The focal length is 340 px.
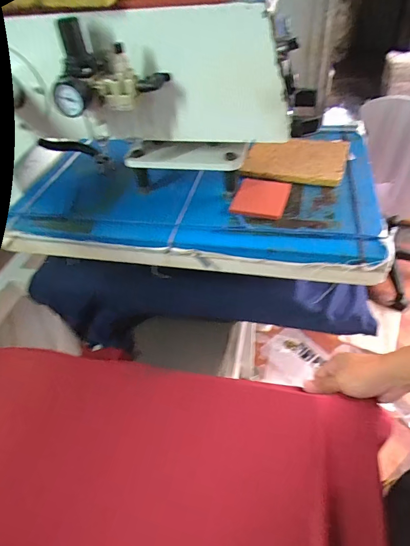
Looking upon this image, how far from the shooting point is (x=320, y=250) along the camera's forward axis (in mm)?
461

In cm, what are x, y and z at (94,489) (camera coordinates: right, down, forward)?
(-12.9, 25.2, 40.0)

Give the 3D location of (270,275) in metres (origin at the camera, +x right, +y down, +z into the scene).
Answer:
(0.095, 0.003, 0.499)

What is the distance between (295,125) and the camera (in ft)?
1.556

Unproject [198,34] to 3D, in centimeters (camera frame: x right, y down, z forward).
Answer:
(-0.8, -28.4, 41.1)

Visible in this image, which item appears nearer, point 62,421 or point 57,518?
point 57,518

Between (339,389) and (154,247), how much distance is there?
0.327 metres

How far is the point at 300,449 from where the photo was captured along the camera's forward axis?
16.64 inches

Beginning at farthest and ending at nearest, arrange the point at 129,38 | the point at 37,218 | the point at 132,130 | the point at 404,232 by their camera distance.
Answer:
1. the point at 404,232
2. the point at 37,218
3. the point at 132,130
4. the point at 129,38

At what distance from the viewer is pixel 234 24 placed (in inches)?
15.51

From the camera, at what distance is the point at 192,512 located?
390 mm

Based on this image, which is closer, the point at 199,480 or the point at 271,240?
the point at 199,480

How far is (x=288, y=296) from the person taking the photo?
21.85 inches

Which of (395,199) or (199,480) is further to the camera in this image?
(395,199)

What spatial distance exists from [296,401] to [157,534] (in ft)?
0.718

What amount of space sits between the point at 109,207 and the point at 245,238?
0.787ft

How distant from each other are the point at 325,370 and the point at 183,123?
1.357 feet

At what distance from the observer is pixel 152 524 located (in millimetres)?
378

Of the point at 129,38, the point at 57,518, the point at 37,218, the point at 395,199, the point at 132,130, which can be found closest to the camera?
the point at 57,518

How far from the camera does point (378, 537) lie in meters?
0.376

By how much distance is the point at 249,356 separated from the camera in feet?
4.228

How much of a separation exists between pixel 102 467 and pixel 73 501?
43mm

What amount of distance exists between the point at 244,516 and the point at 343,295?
1.124 feet
